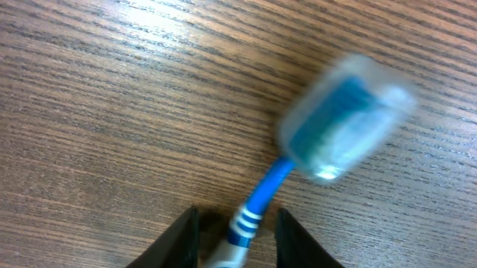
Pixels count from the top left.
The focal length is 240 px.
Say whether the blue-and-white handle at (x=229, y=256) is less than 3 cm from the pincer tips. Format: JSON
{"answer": true}

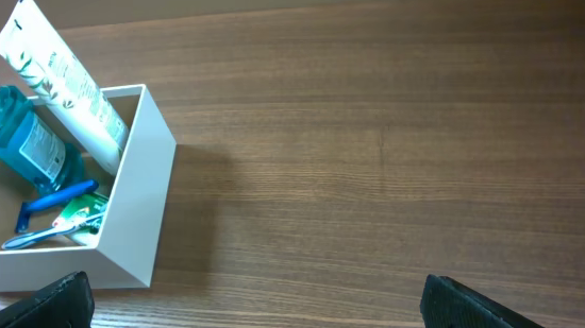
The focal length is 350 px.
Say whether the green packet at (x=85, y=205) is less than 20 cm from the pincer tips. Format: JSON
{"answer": false}

